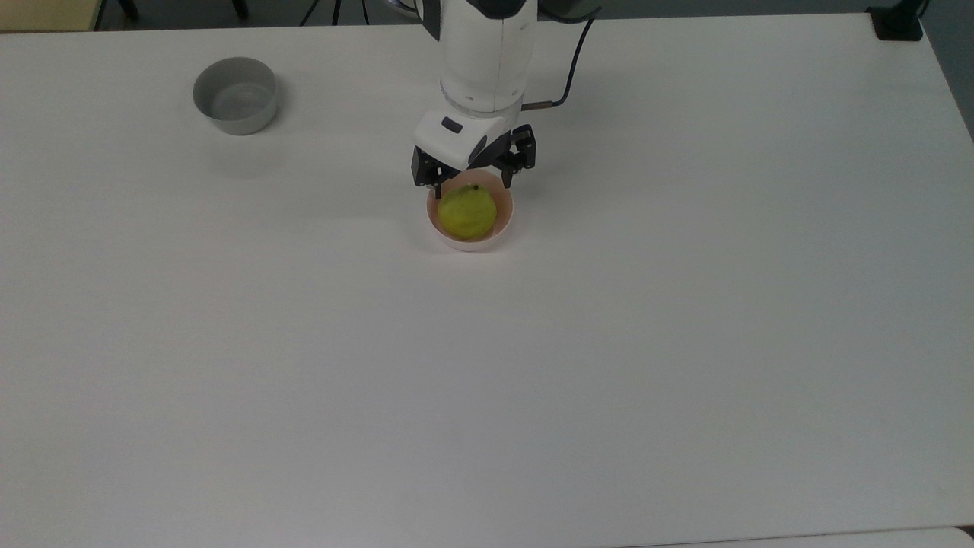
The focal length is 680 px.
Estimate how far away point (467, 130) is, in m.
0.678
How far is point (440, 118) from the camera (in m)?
0.682
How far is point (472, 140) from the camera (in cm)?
67.7
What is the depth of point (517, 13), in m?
0.572
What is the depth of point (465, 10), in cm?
57.1
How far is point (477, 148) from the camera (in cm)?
68.1
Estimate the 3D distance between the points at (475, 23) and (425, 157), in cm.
22.6
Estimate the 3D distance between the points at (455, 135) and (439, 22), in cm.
10.7
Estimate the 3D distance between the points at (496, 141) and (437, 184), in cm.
12.7
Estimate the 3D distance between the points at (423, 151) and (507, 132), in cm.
10.4
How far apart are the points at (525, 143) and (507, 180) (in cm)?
7.9
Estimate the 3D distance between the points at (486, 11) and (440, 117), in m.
0.139
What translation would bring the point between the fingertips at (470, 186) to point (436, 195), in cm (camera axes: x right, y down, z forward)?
-4.3, 1.5, -2.3
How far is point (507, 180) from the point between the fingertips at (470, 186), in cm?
5.1
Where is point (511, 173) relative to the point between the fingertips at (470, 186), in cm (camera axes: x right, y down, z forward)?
5.3, -1.3, -2.7
